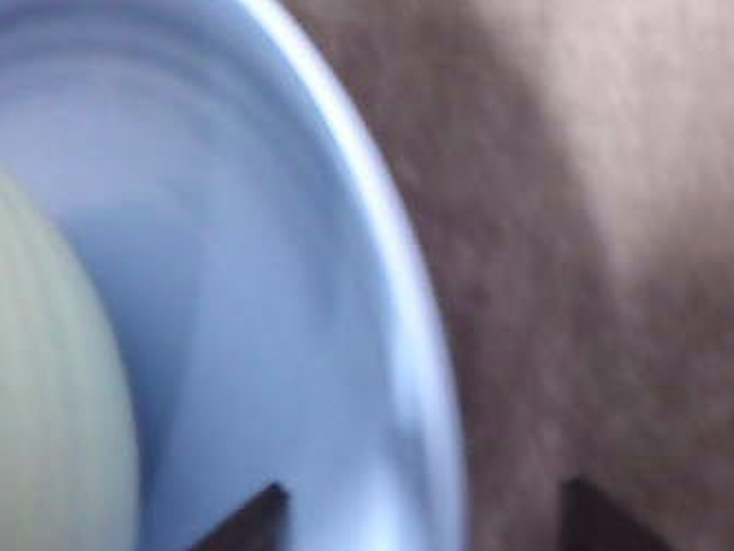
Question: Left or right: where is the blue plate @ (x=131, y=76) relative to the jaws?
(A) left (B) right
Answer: A

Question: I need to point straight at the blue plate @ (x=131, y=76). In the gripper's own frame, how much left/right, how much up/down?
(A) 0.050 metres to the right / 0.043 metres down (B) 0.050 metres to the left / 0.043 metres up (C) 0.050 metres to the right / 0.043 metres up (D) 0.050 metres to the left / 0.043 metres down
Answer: B

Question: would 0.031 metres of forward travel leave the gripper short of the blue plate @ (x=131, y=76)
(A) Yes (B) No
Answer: A

